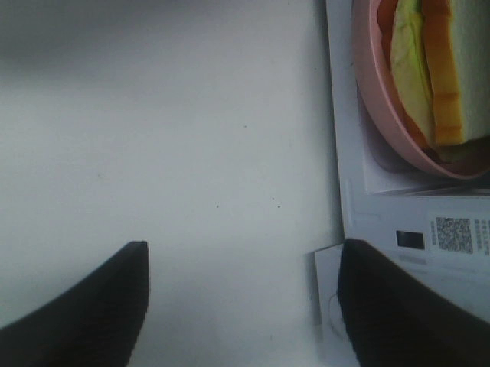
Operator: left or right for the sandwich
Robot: Right, I think.
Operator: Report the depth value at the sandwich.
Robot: The depth is 0.299 meters.
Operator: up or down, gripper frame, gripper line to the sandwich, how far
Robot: Roughly 0.038 meters up.
